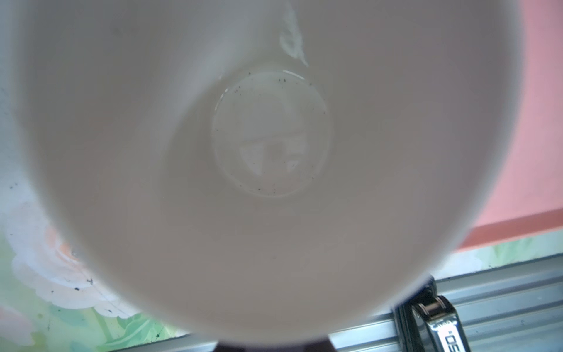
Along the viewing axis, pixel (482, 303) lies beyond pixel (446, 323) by 4.6 cm.
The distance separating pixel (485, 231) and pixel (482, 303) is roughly 8.3 cm.
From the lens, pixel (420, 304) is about 15.1 cm away.
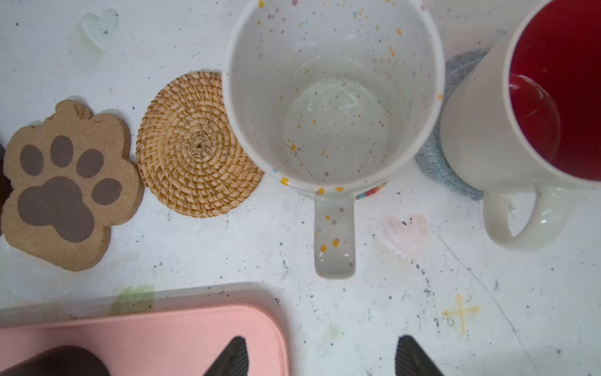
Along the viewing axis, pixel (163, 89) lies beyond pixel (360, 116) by 3.4 cm.
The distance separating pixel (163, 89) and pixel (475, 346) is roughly 30.0 cm.
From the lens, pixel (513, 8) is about 19.5 cm away.
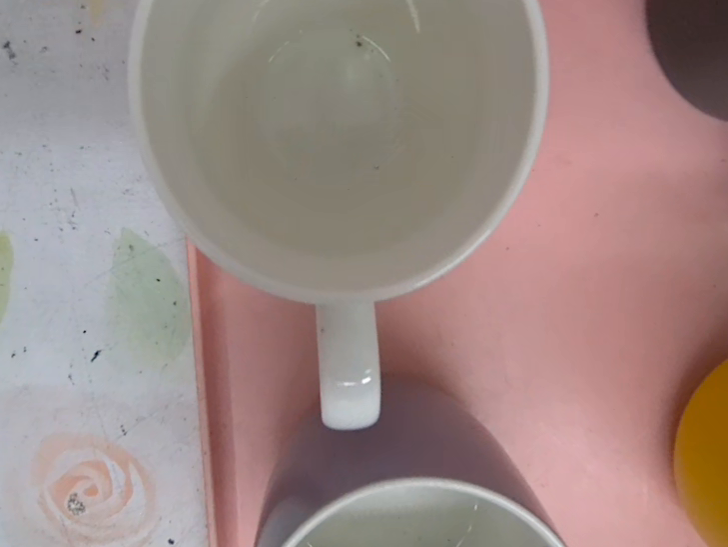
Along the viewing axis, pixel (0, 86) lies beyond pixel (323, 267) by 7.4 cm.
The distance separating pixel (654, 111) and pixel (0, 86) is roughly 22.7 cm.
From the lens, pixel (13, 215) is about 22.9 cm away.
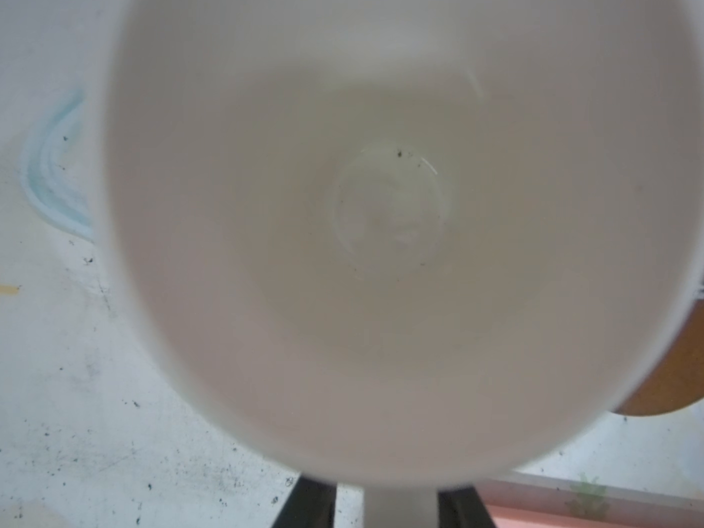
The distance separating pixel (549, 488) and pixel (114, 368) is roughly 21.7 cm.
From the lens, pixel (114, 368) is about 17.0 cm away.
